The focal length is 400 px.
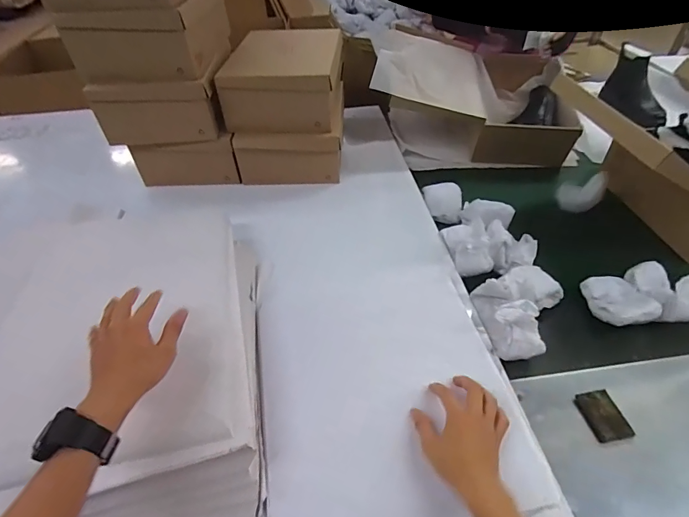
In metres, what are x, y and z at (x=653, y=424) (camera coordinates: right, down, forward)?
(0.451, 0.241, 0.576)

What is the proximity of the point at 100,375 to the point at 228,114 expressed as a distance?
661 millimetres

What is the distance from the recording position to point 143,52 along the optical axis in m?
0.98

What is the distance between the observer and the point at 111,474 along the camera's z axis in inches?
17.85

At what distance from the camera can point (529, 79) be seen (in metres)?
1.22

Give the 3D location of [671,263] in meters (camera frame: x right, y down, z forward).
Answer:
(0.763, 0.011, 0.921)

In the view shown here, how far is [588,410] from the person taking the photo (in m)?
0.59

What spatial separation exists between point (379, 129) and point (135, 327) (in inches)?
40.63

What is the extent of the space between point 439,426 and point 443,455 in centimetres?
3.7

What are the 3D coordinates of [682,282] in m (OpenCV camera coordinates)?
(0.588, 0.041, 0.687)

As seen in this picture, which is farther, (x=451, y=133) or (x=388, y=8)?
(x=388, y=8)

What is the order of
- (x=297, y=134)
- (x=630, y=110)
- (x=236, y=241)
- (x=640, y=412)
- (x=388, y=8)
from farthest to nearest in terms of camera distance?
(x=388, y=8)
(x=630, y=110)
(x=297, y=134)
(x=236, y=241)
(x=640, y=412)

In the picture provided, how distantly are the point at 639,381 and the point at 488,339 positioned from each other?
0.23 meters

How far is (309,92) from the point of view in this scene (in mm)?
863

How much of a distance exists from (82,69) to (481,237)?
93.0 cm

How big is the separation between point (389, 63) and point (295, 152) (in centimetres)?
32.6

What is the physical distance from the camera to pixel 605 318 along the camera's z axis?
0.70m

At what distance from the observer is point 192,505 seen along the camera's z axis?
19.06 inches

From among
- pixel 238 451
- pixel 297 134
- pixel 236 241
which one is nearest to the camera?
pixel 238 451

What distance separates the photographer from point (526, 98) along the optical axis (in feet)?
4.02

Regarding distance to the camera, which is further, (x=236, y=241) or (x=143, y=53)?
(x=143, y=53)

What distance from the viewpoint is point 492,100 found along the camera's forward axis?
3.994 feet

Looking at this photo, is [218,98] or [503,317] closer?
[503,317]
